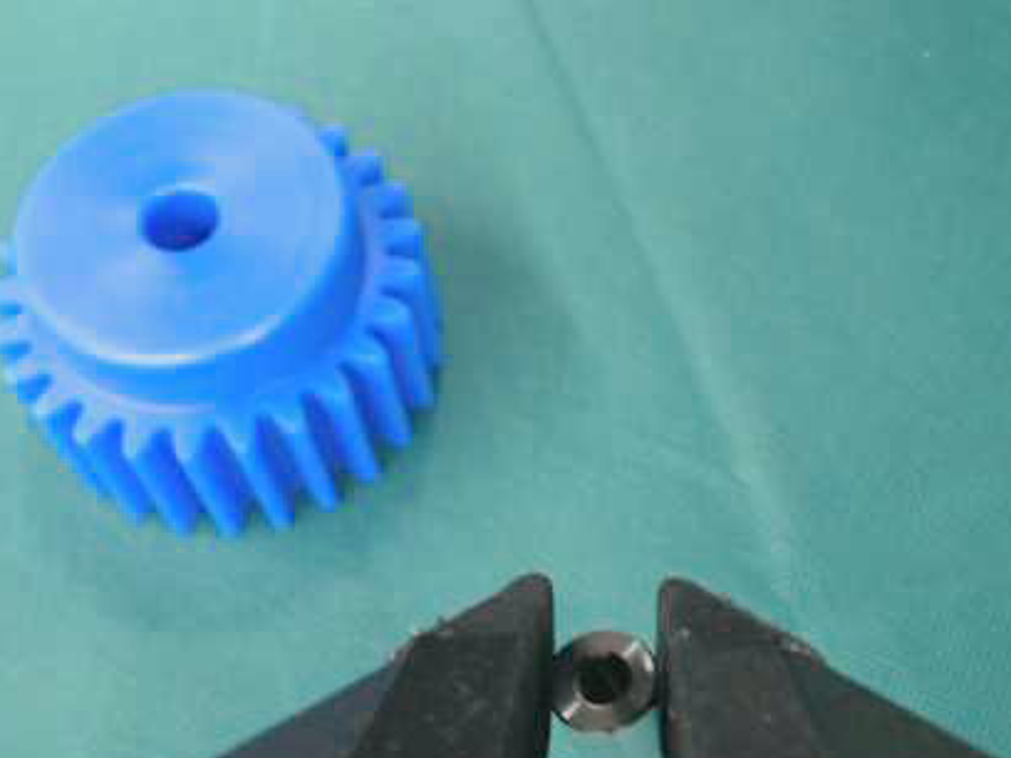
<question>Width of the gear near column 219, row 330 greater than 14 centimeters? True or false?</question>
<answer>false</answer>
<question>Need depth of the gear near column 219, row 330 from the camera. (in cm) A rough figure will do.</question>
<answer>27 centimeters</answer>
